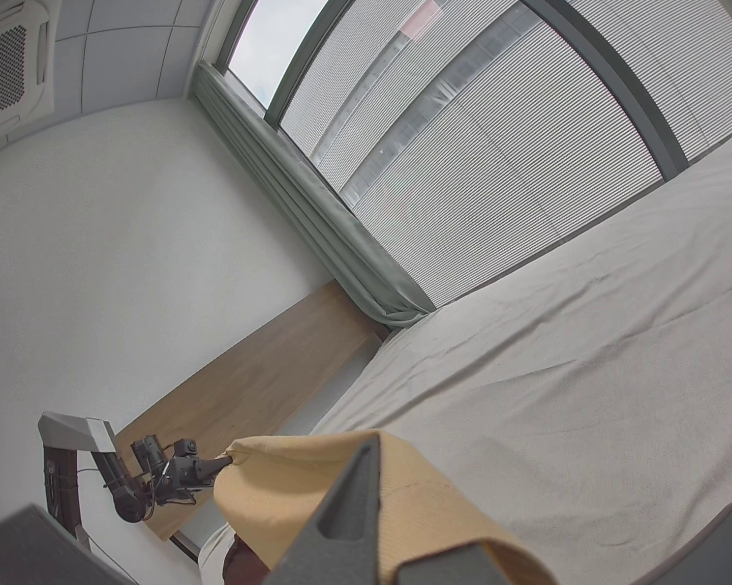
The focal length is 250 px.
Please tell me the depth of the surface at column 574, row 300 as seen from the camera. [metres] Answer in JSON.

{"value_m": 0.480}

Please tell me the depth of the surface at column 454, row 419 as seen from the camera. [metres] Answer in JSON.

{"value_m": 0.461}

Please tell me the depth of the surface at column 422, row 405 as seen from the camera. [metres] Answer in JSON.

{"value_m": 0.589}

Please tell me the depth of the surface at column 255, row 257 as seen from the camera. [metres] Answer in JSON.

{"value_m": 1.344}

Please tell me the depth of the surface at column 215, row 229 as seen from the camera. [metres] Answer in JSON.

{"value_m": 1.287}

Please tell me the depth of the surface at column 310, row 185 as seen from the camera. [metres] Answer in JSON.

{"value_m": 1.350}

